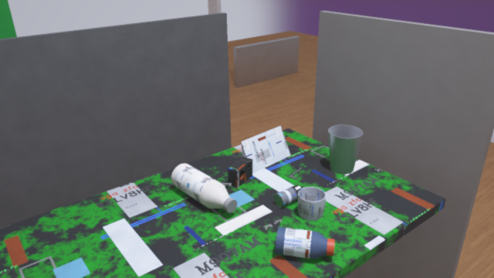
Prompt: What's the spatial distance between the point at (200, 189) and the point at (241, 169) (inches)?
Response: Approximately 5.3 in

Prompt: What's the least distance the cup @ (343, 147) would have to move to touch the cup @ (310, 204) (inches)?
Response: Approximately 6.4 in

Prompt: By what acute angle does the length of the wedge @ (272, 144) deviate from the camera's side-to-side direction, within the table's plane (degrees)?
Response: Approximately 43°

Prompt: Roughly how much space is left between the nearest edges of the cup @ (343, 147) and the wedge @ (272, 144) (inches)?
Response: Approximately 4.7 in

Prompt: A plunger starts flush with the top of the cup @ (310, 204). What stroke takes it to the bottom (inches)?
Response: Approximately 1.9 in

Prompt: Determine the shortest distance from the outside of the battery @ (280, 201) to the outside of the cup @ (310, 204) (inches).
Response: Approximately 0.8 in

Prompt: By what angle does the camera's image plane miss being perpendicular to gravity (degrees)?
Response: Approximately 65°

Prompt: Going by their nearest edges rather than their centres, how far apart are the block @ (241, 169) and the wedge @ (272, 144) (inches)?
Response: Approximately 0.3 in

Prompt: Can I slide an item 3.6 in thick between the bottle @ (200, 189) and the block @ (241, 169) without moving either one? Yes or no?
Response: No

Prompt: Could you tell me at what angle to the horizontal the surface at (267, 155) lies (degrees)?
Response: Approximately 63°

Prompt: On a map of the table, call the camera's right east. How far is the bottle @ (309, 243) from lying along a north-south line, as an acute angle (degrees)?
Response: Approximately 77°

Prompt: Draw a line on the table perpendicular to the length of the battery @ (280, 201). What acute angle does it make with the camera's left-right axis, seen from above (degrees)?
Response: Approximately 54°

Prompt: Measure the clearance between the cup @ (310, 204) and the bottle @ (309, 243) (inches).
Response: Approximately 3.1 in

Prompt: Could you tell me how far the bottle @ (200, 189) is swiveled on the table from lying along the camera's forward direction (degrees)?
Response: Approximately 43°

